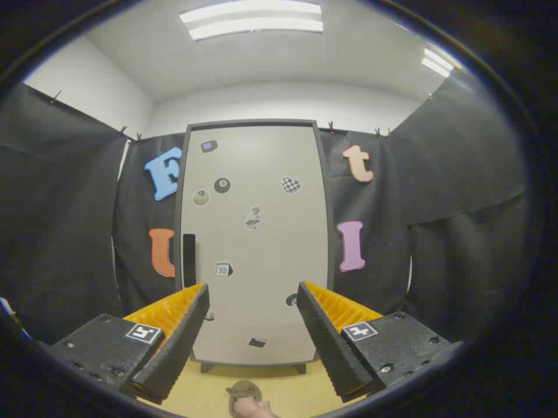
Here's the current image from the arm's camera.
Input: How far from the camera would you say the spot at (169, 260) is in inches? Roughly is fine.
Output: 32
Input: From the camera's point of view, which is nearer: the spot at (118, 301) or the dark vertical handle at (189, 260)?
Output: dark vertical handle at (189, 260)
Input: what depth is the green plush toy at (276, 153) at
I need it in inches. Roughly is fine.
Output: not in frame
